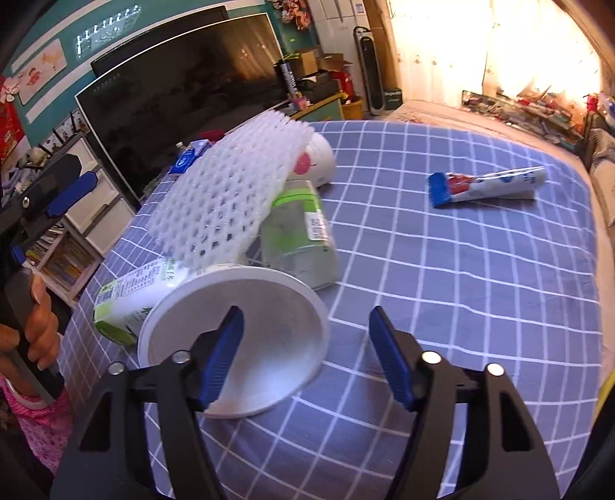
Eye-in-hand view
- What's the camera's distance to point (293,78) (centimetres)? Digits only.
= 149.9
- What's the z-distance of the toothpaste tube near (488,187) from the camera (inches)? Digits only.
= 6.4
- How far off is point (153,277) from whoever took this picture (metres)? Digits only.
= 0.155
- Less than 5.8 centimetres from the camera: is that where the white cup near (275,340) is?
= No
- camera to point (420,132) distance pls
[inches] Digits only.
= 9.3
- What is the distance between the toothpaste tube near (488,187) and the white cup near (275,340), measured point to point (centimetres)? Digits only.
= 21.9
